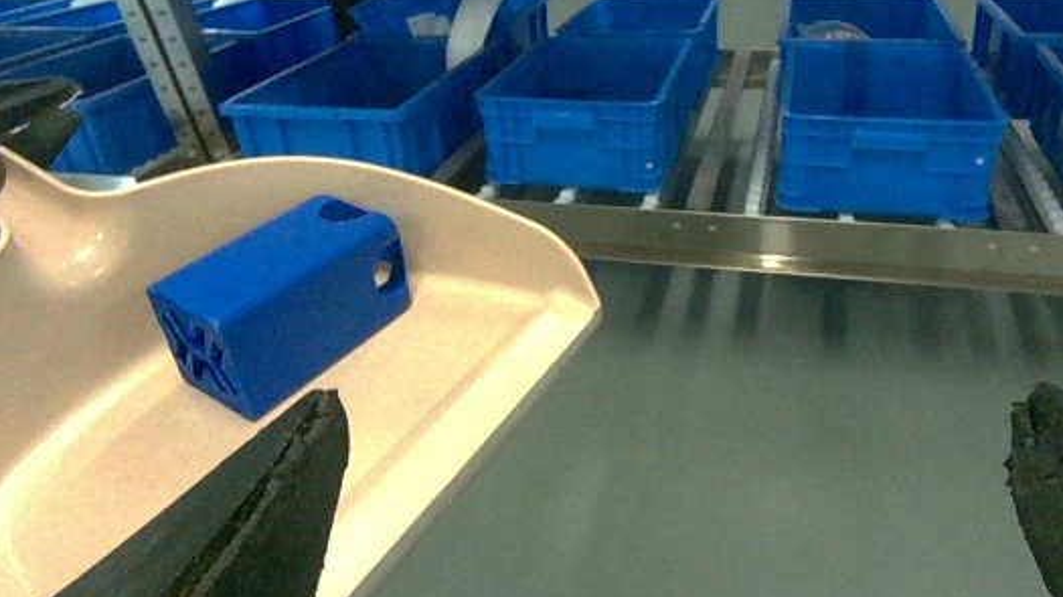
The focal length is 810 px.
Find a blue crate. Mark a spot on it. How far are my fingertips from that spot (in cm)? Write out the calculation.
Where the fingertips would meet: at (666, 415), depth ~ 10.1 cm
Blue crate: at (853, 130), depth ~ 120.0 cm
Forward = object depth - fingertip depth = 120.0 - 10.1 = 109.9 cm
Right of the fingertips ~ 37.6 cm
Down from the fingertips ~ -17.5 cm
Straight-line distance = sqrt(forward**2 + right**2 + down**2) = sqrt(109.9**2 + 37.6**2 + (-17.5)**2) = 117.5 cm
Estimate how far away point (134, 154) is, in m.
1.577
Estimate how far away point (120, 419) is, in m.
0.295
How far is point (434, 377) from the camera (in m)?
0.309
